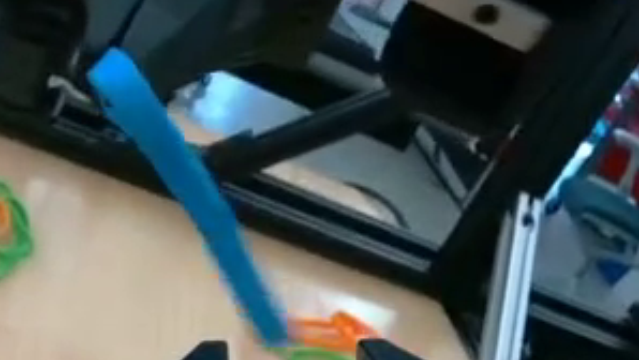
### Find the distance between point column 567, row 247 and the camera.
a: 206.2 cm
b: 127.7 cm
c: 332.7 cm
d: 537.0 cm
c

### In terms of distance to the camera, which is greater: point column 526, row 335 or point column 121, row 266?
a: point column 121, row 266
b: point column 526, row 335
b

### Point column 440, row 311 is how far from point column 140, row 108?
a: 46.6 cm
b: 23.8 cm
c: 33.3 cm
a

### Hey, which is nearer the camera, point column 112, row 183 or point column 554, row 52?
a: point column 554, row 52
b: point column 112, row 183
a

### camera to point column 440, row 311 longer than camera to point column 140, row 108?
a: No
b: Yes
b

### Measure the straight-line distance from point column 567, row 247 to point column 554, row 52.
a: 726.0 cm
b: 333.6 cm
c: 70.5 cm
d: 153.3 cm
b

